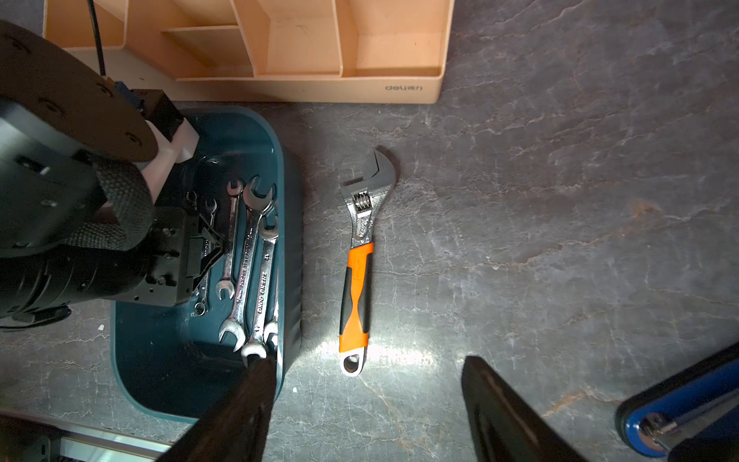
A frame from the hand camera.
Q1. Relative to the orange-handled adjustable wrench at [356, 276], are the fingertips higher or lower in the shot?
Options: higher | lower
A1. lower

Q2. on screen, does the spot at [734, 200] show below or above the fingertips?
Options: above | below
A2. above

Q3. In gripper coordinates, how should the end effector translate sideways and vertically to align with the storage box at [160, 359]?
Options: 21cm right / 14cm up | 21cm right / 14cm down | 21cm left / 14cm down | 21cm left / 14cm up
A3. 21cm left / 14cm down

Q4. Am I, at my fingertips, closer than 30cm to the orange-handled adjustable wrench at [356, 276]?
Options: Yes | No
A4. Yes

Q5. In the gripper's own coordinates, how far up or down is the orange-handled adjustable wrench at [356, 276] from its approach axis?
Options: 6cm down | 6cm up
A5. 6cm down

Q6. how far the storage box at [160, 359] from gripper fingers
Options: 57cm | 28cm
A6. 28cm

